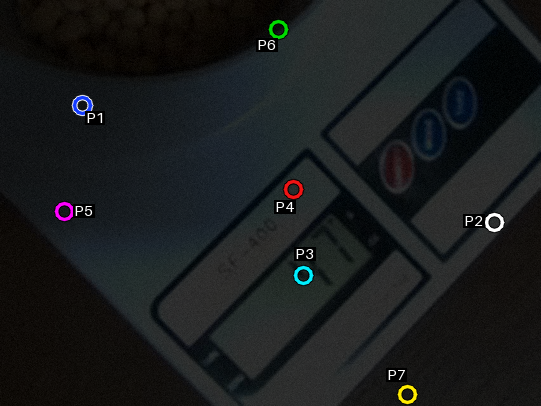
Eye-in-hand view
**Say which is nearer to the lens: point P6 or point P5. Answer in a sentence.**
Of the two, point P6 and point P5, the one nearest the camera is point P6.

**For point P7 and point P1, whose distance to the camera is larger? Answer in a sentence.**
Of point P7 and point P1, the more remote from the camera is point P7.

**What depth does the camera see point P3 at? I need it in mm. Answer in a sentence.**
In this image, the depth of point P3 is roughly 249 mm.

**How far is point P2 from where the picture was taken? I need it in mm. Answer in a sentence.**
Seen from the camera, point P2 lies at a depth of 259 mm.

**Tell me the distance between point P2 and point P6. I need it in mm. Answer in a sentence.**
The straight-line distance between point P2 and point P6 is 101 mm.

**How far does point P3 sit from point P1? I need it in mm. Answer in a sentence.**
The actual distance between point P1 and point P3 is close to 88 mm.

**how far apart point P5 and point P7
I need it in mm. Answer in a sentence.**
distance from point P5 to point P7 is roughly 121 mm

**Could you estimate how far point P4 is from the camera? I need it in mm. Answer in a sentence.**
The distance between the lens and point P4 is 249 mm.

